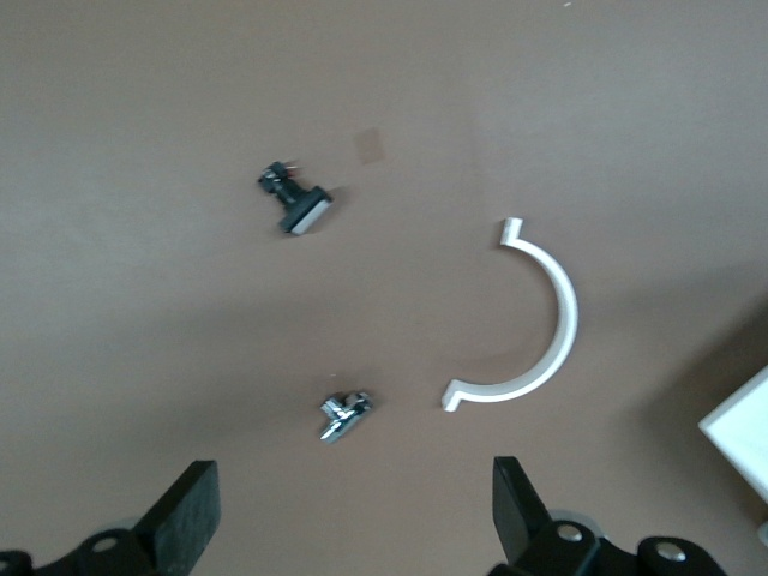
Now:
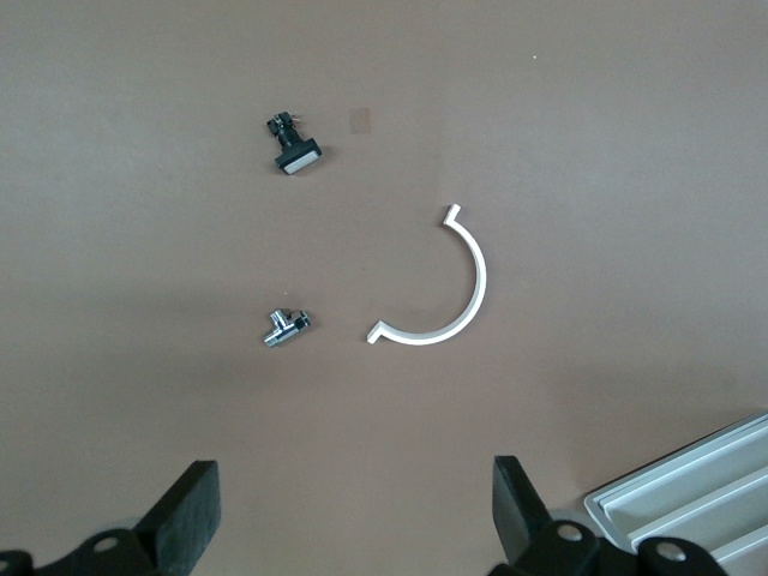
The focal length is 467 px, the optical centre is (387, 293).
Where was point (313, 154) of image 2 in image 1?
[323, 203]
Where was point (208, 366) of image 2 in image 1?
[264, 481]
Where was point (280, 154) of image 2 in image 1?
[283, 215]
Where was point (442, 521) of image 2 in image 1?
out of view
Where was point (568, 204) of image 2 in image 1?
[654, 178]
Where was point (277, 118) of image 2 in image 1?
[269, 172]
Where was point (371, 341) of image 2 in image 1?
[450, 409]
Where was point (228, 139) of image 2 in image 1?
[218, 213]
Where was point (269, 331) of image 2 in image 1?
[325, 425]
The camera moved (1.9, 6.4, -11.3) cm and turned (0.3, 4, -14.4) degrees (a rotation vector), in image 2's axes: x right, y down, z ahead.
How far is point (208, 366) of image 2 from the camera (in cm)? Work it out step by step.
In image 1: (264, 481)
Lens distortion: small
With the camera's turn undone = (264, 481) rotated by (-0.3, -4, 14.4) degrees = (184, 447)
Disparity in y = 447 - 366 = 81 px
Pixels from centre = 447 - 293 = 154 px
Depth = (focal length * move down - pixels from centre * move ahead) / disparity = (467 * 6.4 - 154 * (-11.3)) / 81 = (2988.8 - (-1740.2)) / 81 = 4729 / 81 = 58.4 cm
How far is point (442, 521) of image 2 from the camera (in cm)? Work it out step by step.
In image 1: out of view, so can't triangulate
Depth: about 62.3 cm
